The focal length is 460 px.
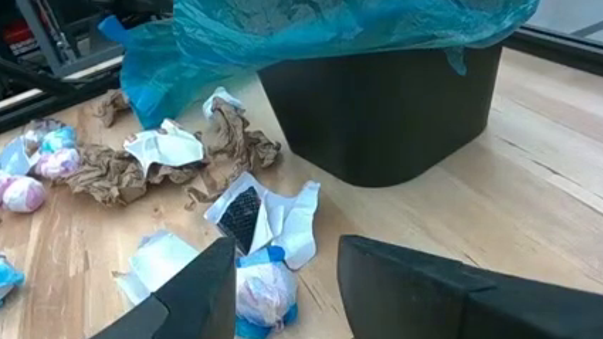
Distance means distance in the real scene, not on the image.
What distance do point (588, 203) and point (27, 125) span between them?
71.7 centimetres

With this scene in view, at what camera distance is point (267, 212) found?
34.6cm

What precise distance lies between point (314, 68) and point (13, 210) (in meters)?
0.369

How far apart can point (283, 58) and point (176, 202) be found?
196mm

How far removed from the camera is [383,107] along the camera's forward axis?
1.052ft

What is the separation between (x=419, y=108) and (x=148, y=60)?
1.227ft

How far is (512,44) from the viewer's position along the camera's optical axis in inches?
20.78

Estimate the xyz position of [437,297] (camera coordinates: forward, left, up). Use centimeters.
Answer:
(6.9, -1.9, -1.9)

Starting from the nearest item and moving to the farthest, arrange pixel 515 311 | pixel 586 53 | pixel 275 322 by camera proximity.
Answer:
pixel 515 311
pixel 275 322
pixel 586 53

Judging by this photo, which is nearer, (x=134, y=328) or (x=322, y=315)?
(x=134, y=328)

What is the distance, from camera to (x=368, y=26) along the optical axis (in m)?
0.264

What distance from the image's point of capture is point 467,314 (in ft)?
0.206

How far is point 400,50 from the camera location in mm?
294

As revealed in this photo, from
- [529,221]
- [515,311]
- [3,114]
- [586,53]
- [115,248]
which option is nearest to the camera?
[515,311]

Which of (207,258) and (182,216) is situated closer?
(207,258)

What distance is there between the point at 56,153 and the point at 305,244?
340mm

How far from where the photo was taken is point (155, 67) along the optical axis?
0.560 meters

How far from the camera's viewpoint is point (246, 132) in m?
0.430

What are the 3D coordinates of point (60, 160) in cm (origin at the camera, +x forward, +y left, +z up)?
(48.4, 27.1, 1.0)

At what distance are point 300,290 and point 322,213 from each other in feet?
0.250

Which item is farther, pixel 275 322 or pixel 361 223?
pixel 361 223

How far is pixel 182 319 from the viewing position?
0.206ft

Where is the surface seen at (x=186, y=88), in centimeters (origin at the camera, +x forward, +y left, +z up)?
(54.5, 14.1, 9.8)
